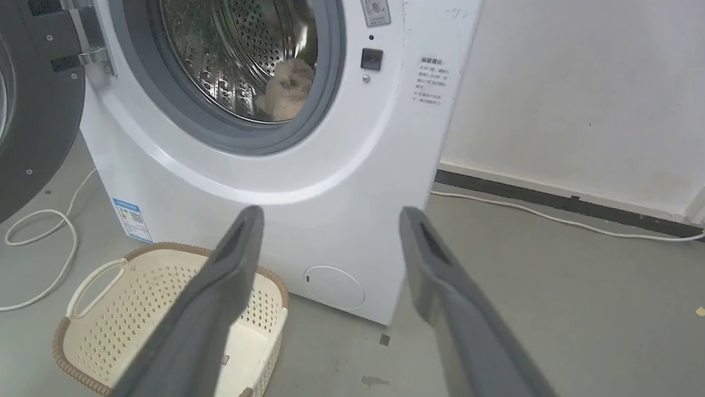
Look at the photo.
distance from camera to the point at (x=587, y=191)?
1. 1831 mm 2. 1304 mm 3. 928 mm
3
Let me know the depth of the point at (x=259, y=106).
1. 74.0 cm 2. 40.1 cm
1
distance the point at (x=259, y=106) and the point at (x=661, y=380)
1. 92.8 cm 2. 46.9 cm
1
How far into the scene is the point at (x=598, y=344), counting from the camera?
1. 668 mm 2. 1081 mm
1
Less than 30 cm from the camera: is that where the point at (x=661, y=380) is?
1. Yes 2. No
2
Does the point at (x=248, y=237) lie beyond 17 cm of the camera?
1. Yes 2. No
2
